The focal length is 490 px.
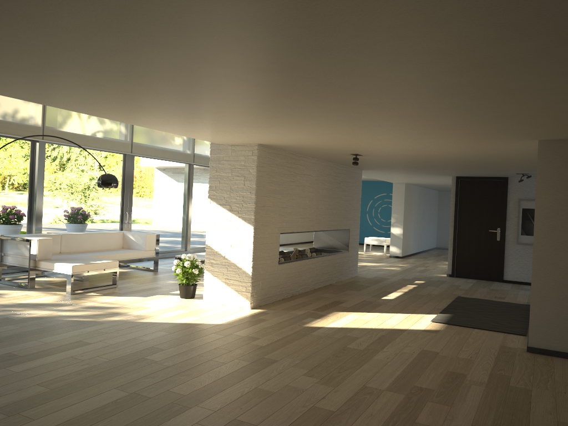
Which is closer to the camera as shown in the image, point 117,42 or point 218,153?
point 117,42

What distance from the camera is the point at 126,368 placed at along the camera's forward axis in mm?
3608

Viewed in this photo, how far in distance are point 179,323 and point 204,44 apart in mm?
3450

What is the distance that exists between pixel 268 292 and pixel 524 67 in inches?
173

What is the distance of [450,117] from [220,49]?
2.05m

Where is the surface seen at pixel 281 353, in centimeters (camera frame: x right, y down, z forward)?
(-2, 123, 413)

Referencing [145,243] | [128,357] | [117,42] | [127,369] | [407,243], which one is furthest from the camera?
[407,243]

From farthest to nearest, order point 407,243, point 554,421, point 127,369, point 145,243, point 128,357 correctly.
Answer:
1. point 407,243
2. point 145,243
3. point 128,357
4. point 127,369
5. point 554,421

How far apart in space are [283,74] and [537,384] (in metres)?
2.96

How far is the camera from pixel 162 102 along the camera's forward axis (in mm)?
3576

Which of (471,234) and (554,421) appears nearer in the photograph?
(554,421)

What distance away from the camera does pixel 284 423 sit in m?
2.81

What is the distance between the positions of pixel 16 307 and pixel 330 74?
453 centimetres

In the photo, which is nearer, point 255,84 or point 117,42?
point 117,42

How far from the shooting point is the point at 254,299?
19.2 feet

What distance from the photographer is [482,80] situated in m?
2.58

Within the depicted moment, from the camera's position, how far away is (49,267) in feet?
20.8

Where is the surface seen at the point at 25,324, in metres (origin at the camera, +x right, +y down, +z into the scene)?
(-2.45, 1.12, 4.66)

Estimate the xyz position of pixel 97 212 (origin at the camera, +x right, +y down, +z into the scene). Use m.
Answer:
(-3.35, 0.11, 8.84)

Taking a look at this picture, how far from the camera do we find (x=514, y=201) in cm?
903

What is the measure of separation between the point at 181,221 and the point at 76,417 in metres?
8.25

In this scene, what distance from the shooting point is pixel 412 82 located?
8.83ft

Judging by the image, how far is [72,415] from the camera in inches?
110
